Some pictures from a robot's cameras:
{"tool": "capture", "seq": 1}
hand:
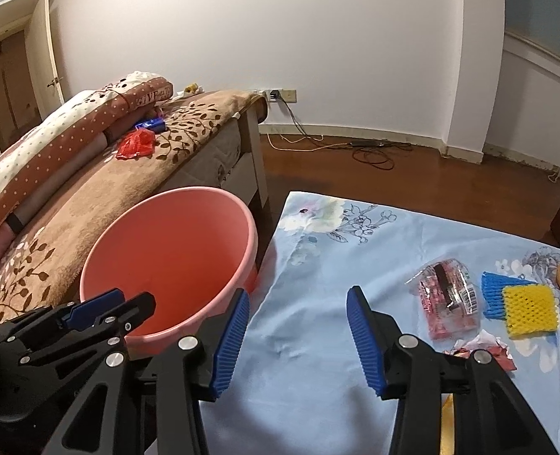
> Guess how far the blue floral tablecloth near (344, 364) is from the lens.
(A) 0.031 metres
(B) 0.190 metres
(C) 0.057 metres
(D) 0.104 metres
B
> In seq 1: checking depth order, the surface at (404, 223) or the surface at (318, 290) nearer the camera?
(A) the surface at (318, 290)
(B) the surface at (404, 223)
A
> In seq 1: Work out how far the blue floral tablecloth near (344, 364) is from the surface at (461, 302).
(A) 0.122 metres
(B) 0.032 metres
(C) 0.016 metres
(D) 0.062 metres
A
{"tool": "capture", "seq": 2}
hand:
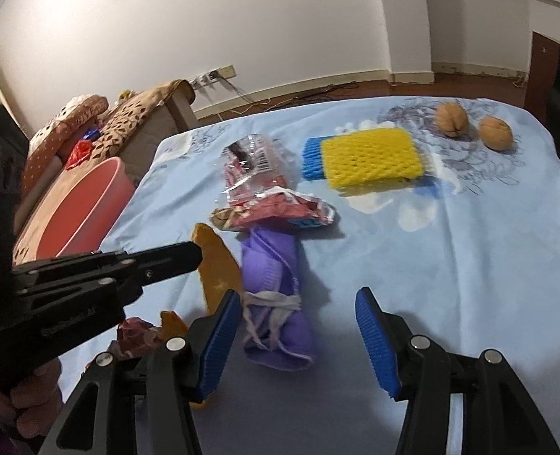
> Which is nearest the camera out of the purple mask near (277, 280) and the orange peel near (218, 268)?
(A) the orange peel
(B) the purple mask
B
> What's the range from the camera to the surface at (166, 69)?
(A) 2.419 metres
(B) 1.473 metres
B
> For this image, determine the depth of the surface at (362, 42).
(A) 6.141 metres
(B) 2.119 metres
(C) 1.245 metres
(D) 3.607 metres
C
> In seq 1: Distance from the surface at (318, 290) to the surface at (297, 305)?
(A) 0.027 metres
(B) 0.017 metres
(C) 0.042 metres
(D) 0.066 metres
A
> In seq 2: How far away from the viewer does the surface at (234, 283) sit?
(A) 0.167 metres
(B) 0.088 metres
A
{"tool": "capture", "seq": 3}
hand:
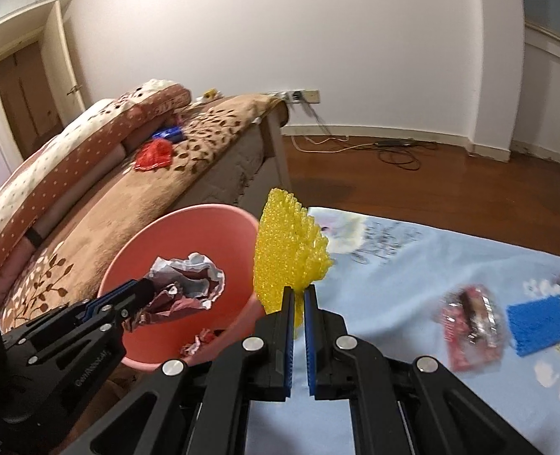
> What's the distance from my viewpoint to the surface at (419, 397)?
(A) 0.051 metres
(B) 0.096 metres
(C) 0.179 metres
A
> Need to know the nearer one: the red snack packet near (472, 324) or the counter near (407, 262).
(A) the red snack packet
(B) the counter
A
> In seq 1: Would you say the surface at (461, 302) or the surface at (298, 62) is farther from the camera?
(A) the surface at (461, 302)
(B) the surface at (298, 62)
B
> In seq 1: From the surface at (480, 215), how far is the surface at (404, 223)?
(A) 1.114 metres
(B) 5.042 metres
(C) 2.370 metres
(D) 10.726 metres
A
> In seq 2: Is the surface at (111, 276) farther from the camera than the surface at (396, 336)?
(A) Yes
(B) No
A
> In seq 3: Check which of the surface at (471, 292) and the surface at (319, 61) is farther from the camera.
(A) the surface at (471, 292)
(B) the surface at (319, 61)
B
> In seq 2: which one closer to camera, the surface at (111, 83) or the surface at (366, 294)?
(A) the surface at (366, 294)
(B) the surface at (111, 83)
A
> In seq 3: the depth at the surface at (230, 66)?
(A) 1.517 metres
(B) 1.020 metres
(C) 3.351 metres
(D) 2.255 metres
A
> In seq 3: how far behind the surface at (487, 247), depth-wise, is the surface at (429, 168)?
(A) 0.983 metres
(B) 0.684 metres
A
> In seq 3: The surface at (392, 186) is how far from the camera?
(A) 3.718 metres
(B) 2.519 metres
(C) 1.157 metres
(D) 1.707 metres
C
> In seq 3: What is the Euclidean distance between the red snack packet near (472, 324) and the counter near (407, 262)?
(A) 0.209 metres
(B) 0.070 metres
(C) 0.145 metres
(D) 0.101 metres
D
